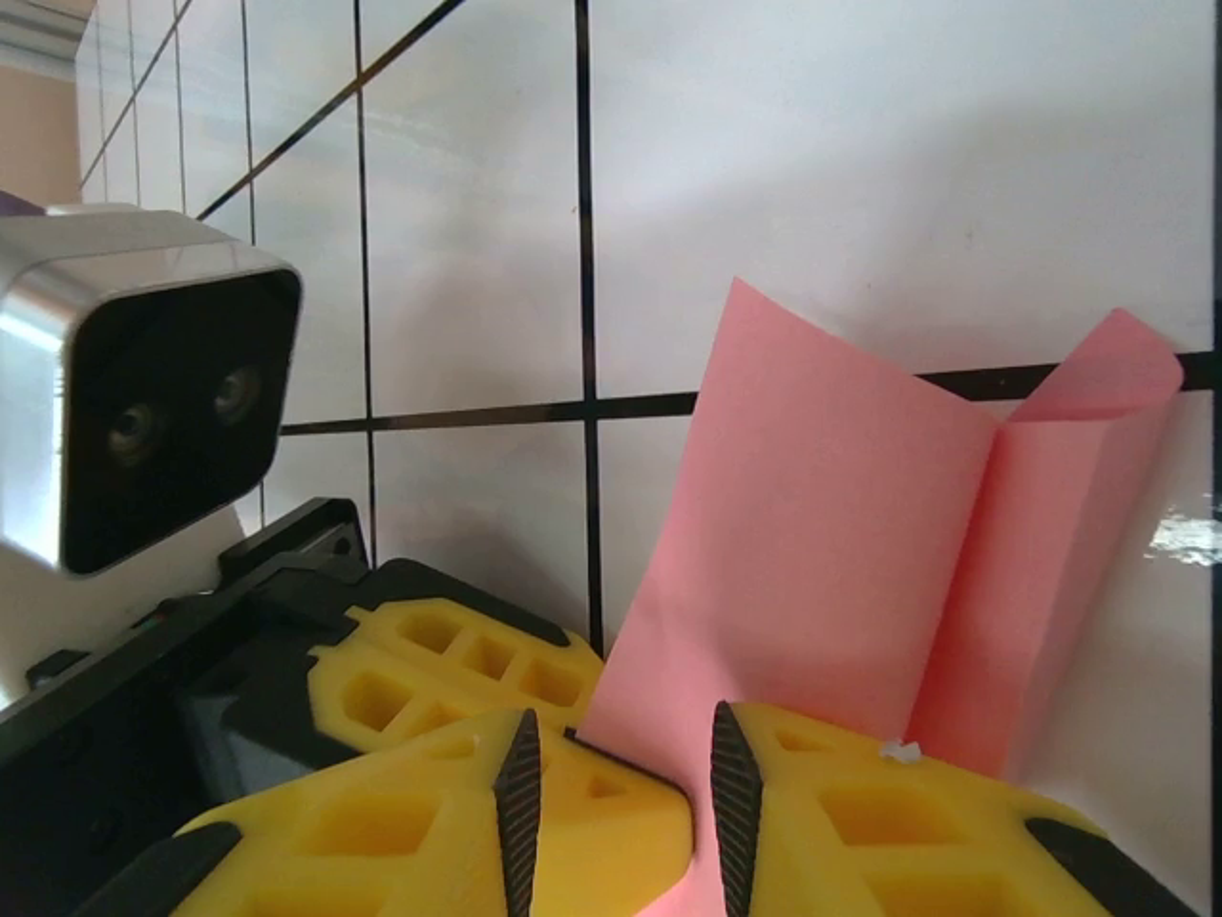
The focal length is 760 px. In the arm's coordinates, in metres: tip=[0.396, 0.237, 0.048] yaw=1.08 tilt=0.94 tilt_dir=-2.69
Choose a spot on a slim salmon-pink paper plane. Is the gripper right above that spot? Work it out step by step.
Slim salmon-pink paper plane: at (881, 554)
Spot straight below the gripper: (794, 690)
Error right in the picture ≈ 0.023 m
Error up in the picture ≈ 0.023 m
Picture right, in the arm's axes = (cos(yaw), sin(yaw)) = (cos(1.08), sin(1.08)) = (0.471, 0.882)
Picture up, in the arm's axes = (-sin(yaw), cos(yaw)) = (-0.882, 0.471)
Move = error right * picture right + error up * picture up = 0.023 * (0.471, 0.882) + 0.023 * (-0.882, 0.471) = (-0.009, 0.031) m
Target = tip + move = (0.396, 0.237) + (-0.009, 0.031) = (0.387, 0.268) m
Length of the move = sqrt((-0.009)^2 + 0.031^2) = 0.032 m
Lined up (within 0.02 m)? 0.032 >= 0.02, so no
